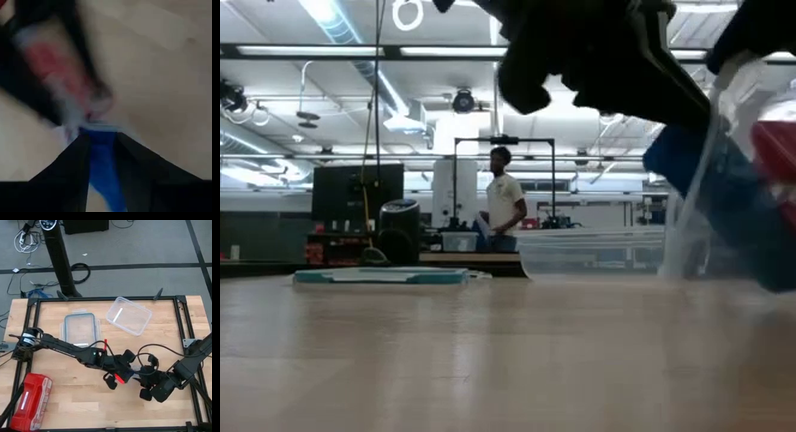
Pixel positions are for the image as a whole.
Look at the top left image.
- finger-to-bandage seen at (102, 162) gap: 1.2 centimeters
